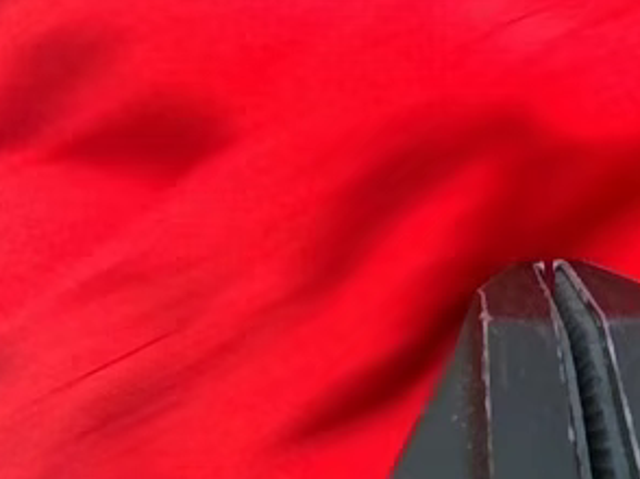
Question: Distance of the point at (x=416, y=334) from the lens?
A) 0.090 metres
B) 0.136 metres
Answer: A

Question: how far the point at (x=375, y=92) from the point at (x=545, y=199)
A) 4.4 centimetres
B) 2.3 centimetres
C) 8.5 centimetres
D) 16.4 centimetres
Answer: B

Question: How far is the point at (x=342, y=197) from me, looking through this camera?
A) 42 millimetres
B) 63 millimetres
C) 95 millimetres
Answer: C

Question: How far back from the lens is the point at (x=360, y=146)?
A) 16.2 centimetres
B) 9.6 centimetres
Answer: B

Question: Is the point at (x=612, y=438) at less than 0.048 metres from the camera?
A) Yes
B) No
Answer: B

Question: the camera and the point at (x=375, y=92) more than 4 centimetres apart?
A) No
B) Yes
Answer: B

